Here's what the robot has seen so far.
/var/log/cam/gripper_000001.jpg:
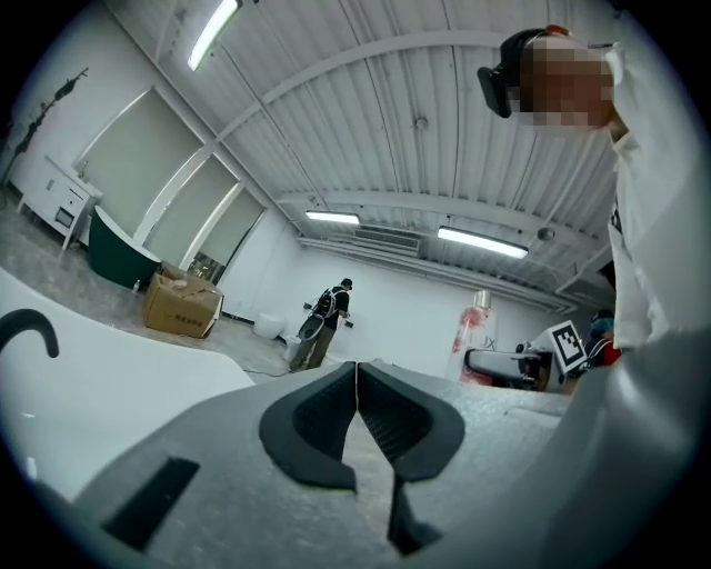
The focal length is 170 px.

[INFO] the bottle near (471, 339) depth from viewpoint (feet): 0.6
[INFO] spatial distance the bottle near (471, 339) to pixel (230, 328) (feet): 12.1
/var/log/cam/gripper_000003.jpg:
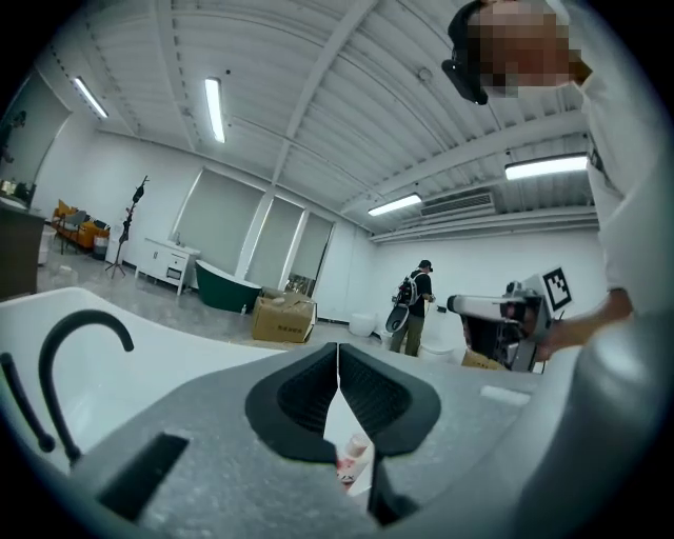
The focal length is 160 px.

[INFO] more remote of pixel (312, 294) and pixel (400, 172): pixel (312, 294)
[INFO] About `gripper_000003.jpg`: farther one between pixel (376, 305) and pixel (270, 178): pixel (376, 305)
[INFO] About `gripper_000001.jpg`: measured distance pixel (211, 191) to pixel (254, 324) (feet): 9.5
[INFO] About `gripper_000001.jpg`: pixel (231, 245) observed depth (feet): 10.1
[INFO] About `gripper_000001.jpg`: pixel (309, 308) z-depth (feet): 12.5
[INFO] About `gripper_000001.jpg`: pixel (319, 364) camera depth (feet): 8.2
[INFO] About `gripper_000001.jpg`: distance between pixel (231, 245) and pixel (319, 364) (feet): 9.9
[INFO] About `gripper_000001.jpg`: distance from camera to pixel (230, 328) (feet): 8.9
